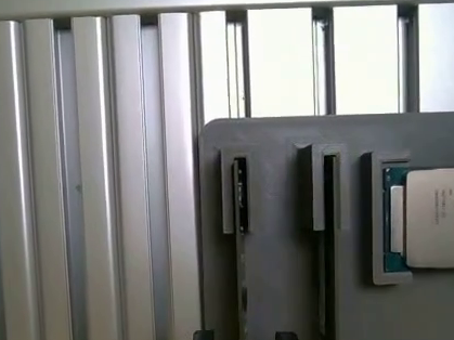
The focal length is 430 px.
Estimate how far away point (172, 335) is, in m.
0.207
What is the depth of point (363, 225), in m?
0.194
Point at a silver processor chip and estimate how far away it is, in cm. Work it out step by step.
Position in the image: (448, 204)
Edge pixels: (449, 168), (449, 266)
Span in the image = 266 − 168 = 98 px
Actual span ≈ 4.2 cm
Distance = focal length × actual span / span in the image = 430 × 4.2 / 98 = 18.4 cm
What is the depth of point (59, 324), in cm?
20.6
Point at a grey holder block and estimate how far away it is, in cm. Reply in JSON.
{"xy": [376, 162], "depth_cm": 18.3}
